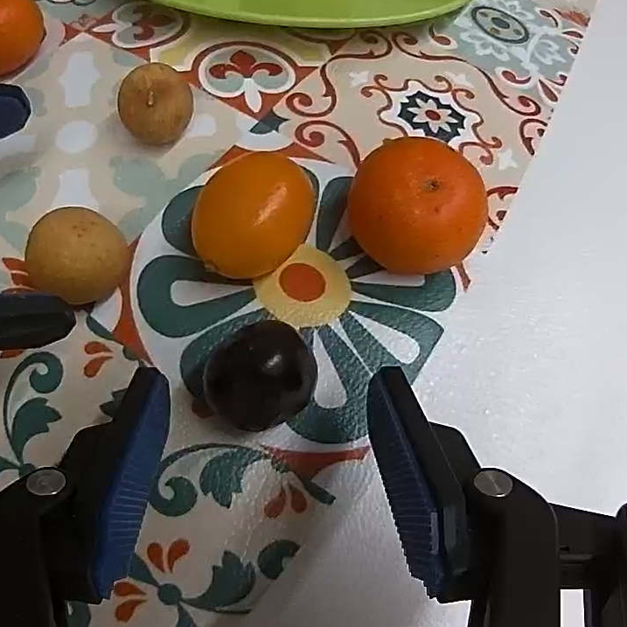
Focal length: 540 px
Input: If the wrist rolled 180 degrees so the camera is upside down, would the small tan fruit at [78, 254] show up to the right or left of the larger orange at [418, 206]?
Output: Right
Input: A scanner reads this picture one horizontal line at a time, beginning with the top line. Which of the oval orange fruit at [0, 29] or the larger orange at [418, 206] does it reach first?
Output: The oval orange fruit
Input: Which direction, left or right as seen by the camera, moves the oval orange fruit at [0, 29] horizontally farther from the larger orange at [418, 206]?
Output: Left
